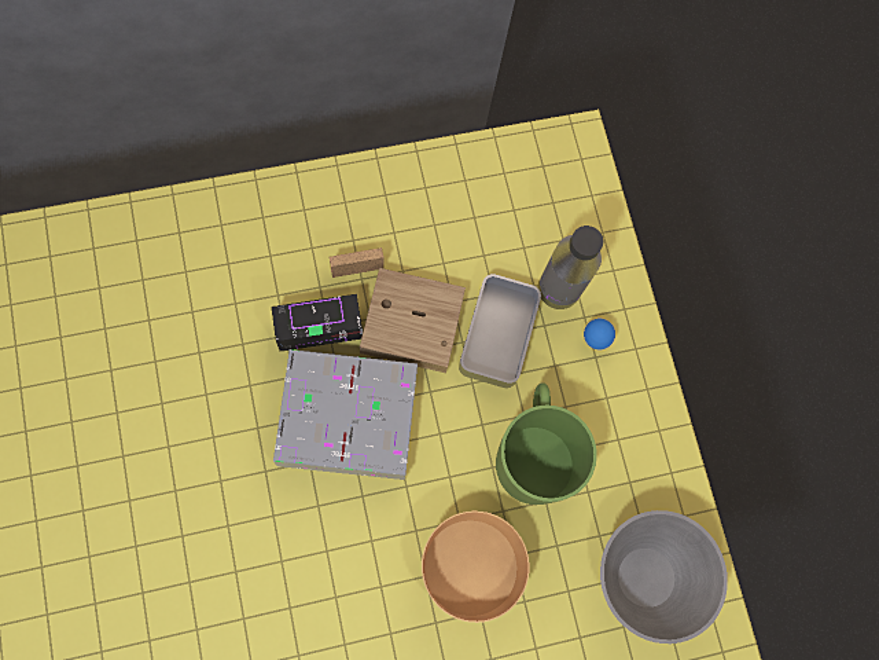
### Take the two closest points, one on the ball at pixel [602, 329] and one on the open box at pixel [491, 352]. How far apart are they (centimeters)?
5.4

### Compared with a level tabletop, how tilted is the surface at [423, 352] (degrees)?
1

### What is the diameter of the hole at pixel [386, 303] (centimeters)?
1.1

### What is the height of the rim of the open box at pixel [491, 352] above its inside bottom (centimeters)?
2.3

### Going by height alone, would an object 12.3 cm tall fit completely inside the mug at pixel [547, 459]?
No

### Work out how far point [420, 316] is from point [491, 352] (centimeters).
8.4

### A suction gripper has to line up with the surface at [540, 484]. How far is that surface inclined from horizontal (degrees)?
0

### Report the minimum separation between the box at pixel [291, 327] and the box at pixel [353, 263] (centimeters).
3.5

